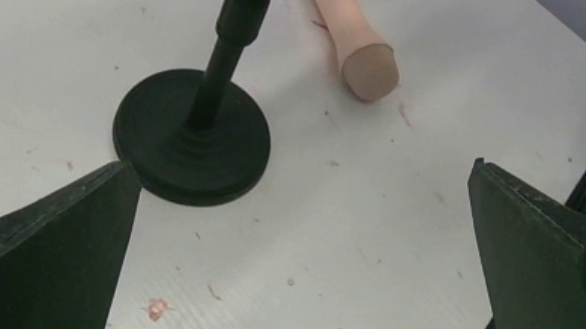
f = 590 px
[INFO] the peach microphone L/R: right
